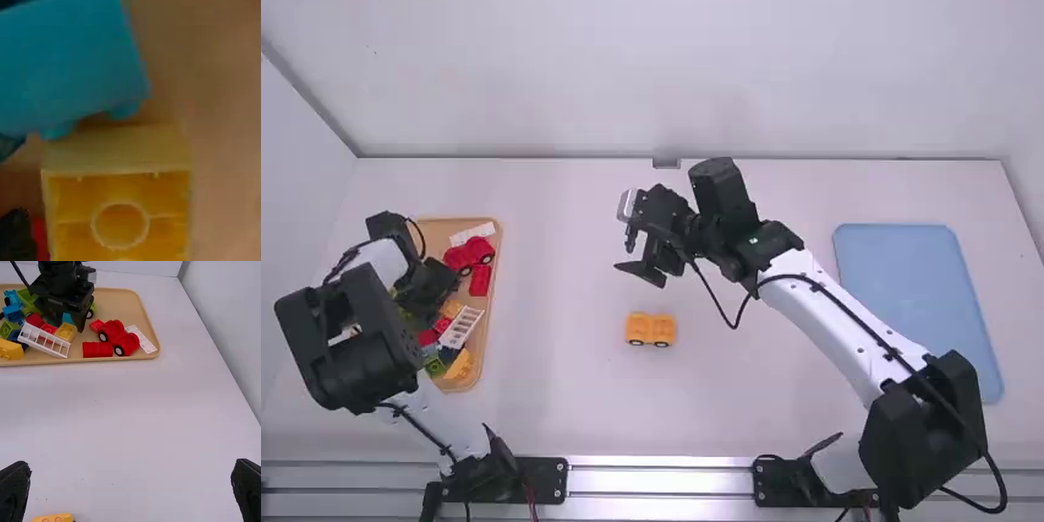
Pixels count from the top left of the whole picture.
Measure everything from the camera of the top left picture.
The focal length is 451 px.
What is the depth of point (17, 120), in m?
0.087
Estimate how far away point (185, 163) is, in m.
0.095
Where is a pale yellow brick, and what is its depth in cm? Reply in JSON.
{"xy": [120, 236], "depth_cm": 10.0}
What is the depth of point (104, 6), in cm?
7.5
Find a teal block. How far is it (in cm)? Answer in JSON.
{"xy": [47, 57], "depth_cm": 7.8}
